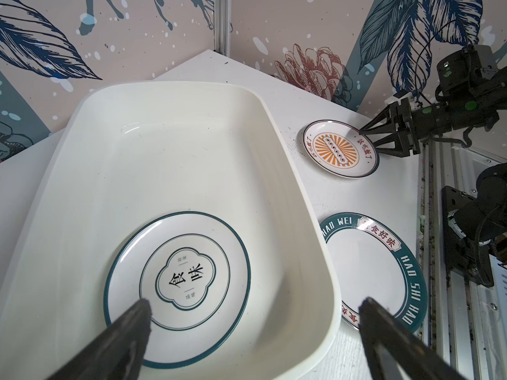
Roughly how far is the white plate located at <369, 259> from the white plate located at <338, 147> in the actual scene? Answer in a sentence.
It's about 25.8 cm.
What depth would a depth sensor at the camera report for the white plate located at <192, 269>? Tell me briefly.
Maybe 30.1 cm.
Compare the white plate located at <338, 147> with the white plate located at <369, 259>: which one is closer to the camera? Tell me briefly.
Going with the white plate located at <369, 259>.
